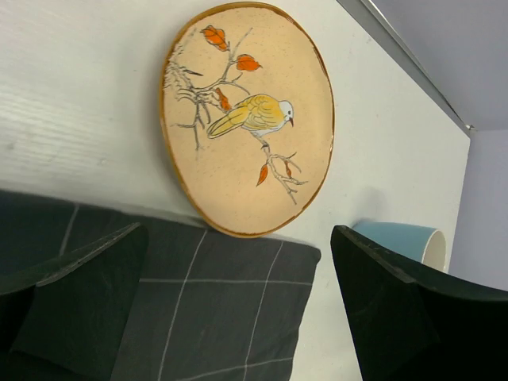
The axial distance from the jaws to the light blue cup near (x=422, y=244) is 3.7 inches.
From where the picture was taken, the plate near (x=246, y=98) is about 10.8 inches away.
The TCP must translate sideways to align with the light blue cup near (x=422, y=244), by 7.7 inches right.
